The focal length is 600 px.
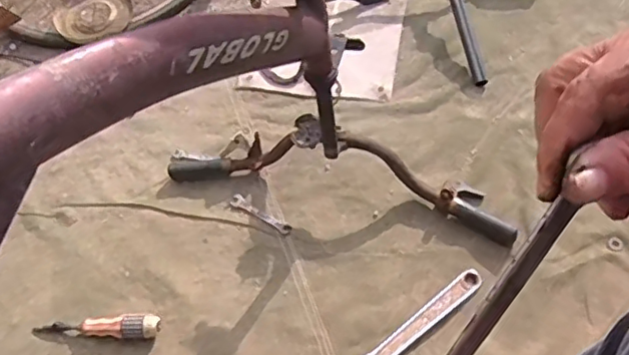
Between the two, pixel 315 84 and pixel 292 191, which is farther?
pixel 292 191

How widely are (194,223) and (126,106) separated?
559mm

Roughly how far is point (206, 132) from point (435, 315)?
1.688 ft

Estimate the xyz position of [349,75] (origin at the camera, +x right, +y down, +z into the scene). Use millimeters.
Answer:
(65, -191, 1133)

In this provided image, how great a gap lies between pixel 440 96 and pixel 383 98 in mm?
102

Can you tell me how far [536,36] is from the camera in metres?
1.166

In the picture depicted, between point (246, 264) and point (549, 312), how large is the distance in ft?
1.461

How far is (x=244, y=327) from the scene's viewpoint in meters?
0.858

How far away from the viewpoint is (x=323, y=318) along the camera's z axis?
0.858 metres

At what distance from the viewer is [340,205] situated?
968mm

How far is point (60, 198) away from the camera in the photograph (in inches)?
39.83

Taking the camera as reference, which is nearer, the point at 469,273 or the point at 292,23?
the point at 292,23

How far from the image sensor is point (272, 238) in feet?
3.087

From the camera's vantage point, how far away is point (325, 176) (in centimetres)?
101.4

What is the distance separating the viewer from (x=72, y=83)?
376 millimetres

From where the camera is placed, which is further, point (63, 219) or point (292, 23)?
point (63, 219)

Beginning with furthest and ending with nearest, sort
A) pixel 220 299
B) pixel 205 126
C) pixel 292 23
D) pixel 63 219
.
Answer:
pixel 205 126 > pixel 63 219 > pixel 220 299 > pixel 292 23

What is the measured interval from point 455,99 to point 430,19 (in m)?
0.221

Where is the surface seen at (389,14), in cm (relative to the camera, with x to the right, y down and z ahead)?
(15.5, -33.8, 125.1)

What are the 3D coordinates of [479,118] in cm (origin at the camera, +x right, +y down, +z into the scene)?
(27.9, -9.9, 102.1)

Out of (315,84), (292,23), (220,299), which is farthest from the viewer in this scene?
(220,299)

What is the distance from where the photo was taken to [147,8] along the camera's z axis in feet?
4.347

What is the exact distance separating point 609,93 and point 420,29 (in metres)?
0.990
